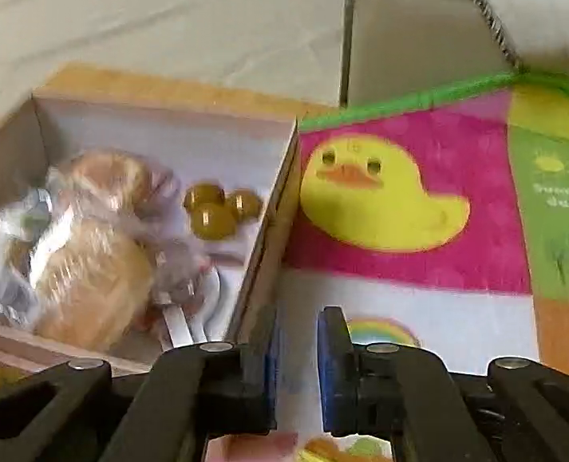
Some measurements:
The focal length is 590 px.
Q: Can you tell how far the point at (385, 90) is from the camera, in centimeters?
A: 50.6 centimeters.
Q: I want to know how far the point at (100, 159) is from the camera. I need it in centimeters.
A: 37.5 centimeters.
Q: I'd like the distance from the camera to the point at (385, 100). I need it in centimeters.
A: 51.2 centimeters.
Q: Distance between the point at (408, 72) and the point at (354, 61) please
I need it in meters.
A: 0.049 meters.
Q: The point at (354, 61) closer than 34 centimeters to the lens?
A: No.
